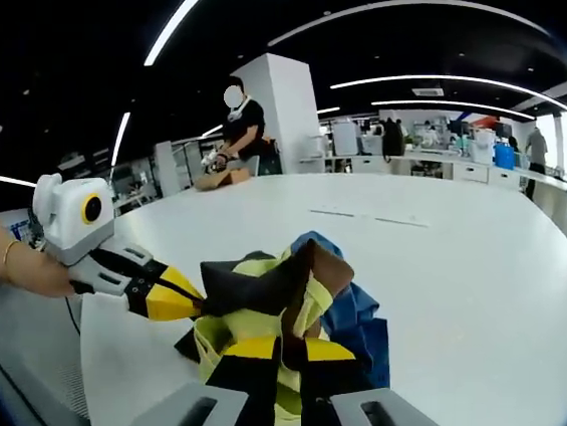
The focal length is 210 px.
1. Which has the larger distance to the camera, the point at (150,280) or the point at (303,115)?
the point at (303,115)
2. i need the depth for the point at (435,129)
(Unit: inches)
171.9 inches
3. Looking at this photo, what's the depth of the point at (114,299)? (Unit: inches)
4.8 inches
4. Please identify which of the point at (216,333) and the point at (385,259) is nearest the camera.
the point at (216,333)
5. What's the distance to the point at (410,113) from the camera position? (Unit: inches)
193.1 inches
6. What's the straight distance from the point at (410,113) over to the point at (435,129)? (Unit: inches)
35.8 inches
